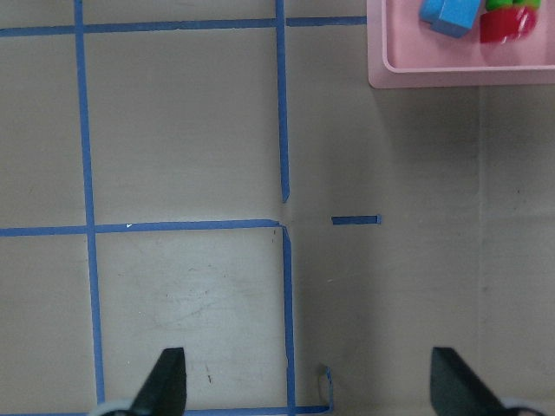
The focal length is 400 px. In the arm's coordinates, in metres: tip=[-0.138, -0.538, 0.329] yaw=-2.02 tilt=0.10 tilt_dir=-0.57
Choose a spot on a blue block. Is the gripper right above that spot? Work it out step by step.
Blue block: at (457, 15)
Spot straight below the gripper: (289, 251)
Gap right in the picture ≈ 0.190 m
Gap up in the picture ≈ 0.265 m
Picture right, in the arm's axes = (cos(yaw), sin(yaw)) = (cos(-2.02), sin(-2.02)) = (-0.434, -0.901)
Picture up, in the arm's axes = (-sin(yaw), cos(yaw)) = (0.901, -0.434)
Move = gap right × picture right + gap up × picture up = 0.190 × (-0.434, -0.901) + 0.265 × (0.901, -0.434) = (0.156, -0.286) m
New position = tip + move = (-0.138, -0.538) + (0.156, -0.286) = (0.018, -0.824) m
Distance to move = √(0.156² + (-0.286)²) = 0.326 m
Lined up (within 0.02 m)? 0.326 ≥ 0.02, so no
